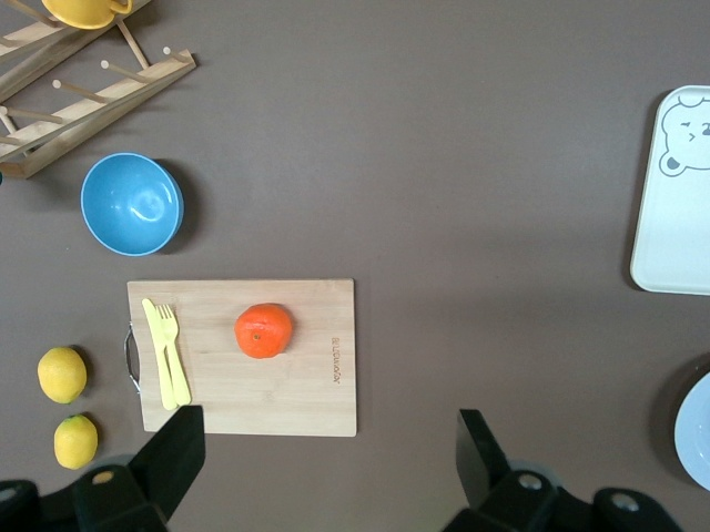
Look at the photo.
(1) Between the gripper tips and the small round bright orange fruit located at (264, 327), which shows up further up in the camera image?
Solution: the small round bright orange fruit located at (264, 327)
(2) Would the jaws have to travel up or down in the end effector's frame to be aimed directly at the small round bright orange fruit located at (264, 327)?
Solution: down
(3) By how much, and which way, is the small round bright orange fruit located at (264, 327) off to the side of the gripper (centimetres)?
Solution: left: 11.3 cm
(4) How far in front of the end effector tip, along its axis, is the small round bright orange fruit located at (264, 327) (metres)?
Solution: 0.394 m
